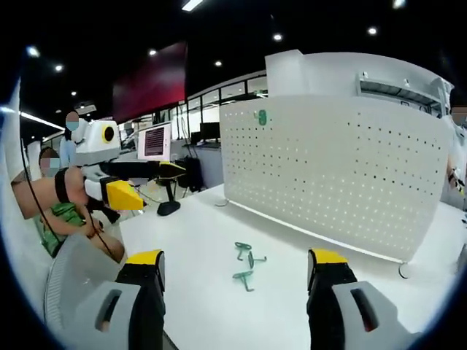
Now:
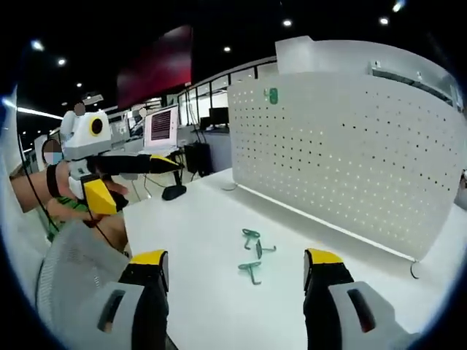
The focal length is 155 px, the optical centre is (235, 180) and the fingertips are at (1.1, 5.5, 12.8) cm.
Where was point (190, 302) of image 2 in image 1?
[189, 309]
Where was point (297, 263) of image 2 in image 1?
[287, 270]
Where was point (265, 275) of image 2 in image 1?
[258, 283]
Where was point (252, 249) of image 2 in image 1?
[244, 260]
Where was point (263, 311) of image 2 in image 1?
[258, 315]
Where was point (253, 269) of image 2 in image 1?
[246, 278]
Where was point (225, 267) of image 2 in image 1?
[220, 277]
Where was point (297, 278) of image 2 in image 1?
[289, 284]
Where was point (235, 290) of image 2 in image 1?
[230, 297]
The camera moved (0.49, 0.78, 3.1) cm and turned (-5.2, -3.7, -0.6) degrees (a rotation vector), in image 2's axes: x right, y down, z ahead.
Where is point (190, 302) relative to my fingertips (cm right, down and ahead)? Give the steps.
Match in image 1: (189, 309)
Lens distortion: too large to triangulate
Estimated depth ≈ 19.3 cm
Right of the camera ≈ -7.7 cm
Down from the camera ≈ 20.7 cm
From the fingertips = (right, down, depth) - fingertips = (-7.7, 20.7, 19.3) - (1.1, 5.5, 12.8) = (-8.8, 15.2, 6.5) cm
Would the fingertips close on that exact spot? no
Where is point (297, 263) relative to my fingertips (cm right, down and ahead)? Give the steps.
Match in image 1: (287, 270)
Lens distortion: too large to triangulate
Estimated depth ≈ 25.9 cm
Right of the camera ≈ 12.3 cm
Down from the camera ≈ 16.7 cm
From the fingertips = (right, down, depth) - fingertips = (12.3, 16.7, 25.9) - (1.1, 5.5, 12.8) = (11.2, 11.2, 13.1) cm
Would the fingertips close on that exact spot? no
